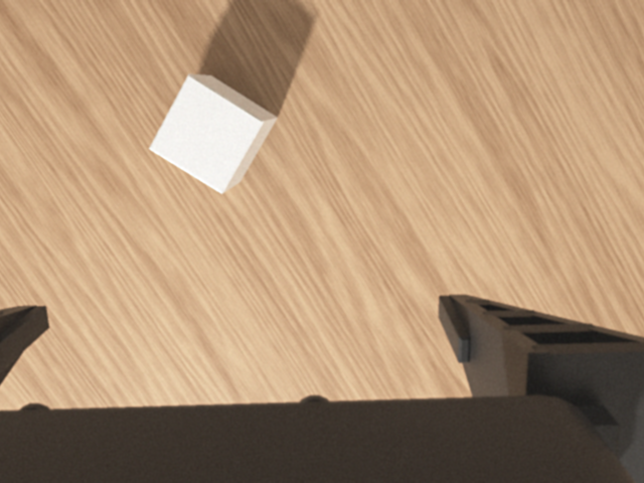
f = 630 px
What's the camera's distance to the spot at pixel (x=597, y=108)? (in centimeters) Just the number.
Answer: 19.5
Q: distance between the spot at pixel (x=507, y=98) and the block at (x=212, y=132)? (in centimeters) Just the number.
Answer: 9.3
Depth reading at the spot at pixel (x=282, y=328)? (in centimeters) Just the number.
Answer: 22.3
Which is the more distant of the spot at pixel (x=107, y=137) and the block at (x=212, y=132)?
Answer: spot at pixel (x=107, y=137)
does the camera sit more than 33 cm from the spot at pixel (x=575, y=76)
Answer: No.
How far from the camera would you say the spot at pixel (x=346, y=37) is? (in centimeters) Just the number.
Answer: 19.8
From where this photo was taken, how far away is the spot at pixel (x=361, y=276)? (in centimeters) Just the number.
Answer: 21.6
